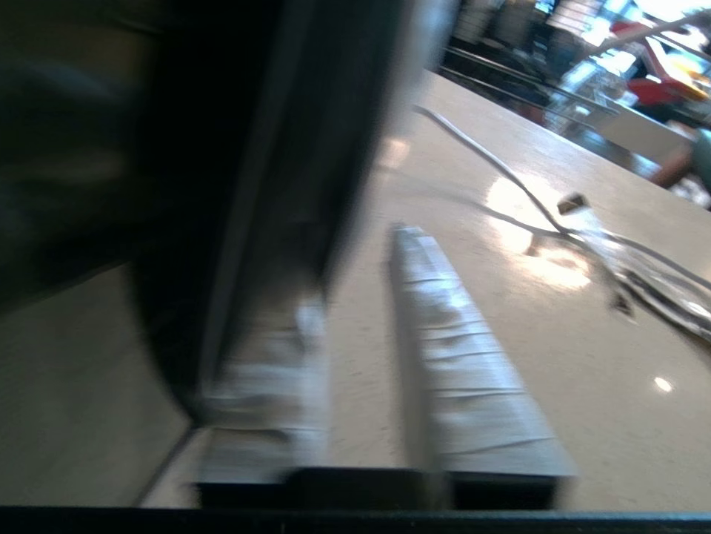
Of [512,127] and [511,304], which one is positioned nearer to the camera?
[511,304]

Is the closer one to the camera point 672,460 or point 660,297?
point 672,460

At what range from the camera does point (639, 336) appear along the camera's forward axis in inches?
17.07

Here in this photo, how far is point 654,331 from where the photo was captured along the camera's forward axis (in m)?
0.448

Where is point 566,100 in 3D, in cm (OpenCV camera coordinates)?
(43.3, -34.5, 103.4)

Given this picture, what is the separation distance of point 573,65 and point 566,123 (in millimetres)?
117

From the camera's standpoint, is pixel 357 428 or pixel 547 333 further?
pixel 547 333

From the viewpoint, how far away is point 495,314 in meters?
0.380

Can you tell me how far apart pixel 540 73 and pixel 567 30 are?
8.8cm

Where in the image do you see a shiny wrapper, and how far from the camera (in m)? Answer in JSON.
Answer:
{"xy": [672, 297], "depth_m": 0.489}

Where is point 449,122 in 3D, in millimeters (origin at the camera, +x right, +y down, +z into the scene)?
(103, -163, 552)

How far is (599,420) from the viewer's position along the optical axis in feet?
1.164

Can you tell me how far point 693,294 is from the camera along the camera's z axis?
0.519 meters

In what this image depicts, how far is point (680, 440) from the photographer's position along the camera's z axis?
1.225ft

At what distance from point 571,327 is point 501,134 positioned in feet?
0.898

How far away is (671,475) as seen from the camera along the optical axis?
349 mm

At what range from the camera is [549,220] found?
496mm

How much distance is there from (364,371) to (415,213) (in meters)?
0.172
